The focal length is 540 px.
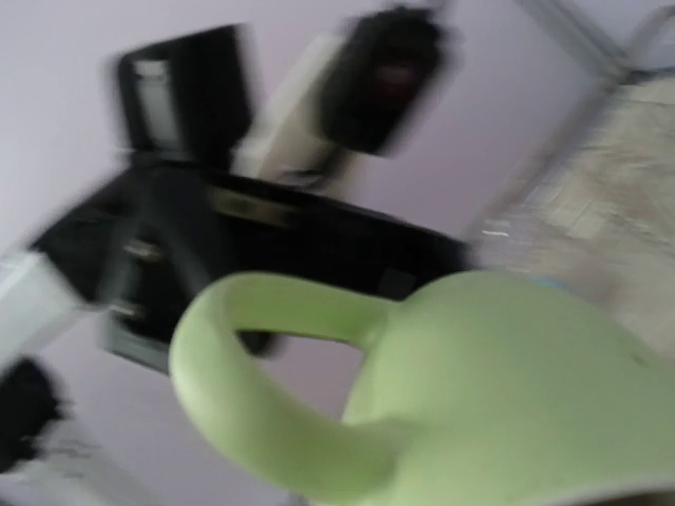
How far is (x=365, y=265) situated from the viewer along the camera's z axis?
22.7 centimetres

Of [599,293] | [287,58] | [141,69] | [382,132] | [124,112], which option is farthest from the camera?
[287,58]

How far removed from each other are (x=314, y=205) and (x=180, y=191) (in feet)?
0.216

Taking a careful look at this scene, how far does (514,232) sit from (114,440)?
2.032ft

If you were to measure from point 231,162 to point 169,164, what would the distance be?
0.101 feet

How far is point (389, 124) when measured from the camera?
20.0cm

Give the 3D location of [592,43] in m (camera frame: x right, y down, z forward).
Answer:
(0.358, -0.289, 0.670)

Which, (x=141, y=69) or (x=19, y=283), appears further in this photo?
(x=19, y=283)

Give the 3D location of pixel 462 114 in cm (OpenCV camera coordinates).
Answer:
(17.2, -18.4, 68.9)

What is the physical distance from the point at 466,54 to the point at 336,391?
19.21 inches

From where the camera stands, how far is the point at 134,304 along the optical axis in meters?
0.174

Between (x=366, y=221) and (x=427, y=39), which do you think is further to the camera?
(x=366, y=221)

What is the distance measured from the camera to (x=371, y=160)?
686 millimetres

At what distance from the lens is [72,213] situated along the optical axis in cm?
27.4

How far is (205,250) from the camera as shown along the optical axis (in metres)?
0.151

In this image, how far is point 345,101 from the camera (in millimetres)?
190

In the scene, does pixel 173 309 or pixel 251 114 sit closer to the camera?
pixel 173 309

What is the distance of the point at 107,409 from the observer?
69.5 centimetres

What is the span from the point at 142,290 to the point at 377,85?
108 millimetres

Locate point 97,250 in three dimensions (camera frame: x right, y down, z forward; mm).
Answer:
(-128, -2, 279)

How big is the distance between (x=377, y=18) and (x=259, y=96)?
514 millimetres

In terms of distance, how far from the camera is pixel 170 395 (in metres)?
0.702

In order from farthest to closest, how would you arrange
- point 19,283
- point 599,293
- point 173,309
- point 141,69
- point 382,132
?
point 599,293, point 19,283, point 141,69, point 382,132, point 173,309
